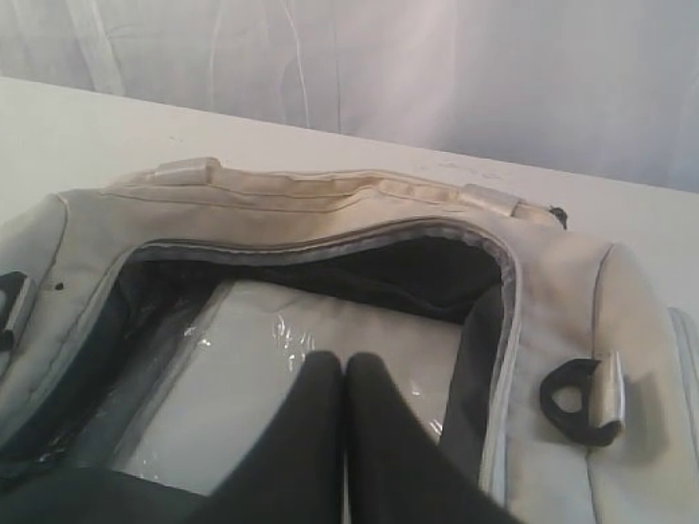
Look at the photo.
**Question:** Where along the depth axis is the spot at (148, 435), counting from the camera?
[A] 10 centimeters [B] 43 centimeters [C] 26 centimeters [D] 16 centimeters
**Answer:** B

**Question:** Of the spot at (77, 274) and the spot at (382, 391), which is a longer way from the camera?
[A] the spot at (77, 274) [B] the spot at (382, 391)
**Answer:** A

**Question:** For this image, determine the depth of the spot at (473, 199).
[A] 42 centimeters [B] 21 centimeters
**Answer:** A

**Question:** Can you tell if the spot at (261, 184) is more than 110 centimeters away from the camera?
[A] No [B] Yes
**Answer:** A

